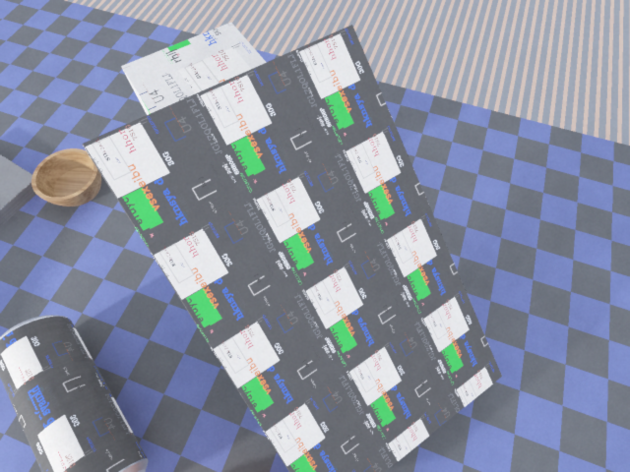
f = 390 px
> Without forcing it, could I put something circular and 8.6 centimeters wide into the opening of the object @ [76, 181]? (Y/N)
N
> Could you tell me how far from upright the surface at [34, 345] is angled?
Approx. 70°
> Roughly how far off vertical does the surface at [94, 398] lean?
Approx. 32°
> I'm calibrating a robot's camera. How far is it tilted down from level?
Approx. 64°
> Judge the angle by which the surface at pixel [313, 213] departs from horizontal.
Approx. 36°
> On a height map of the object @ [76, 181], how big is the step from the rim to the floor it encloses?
Approx. 1.9 centimeters
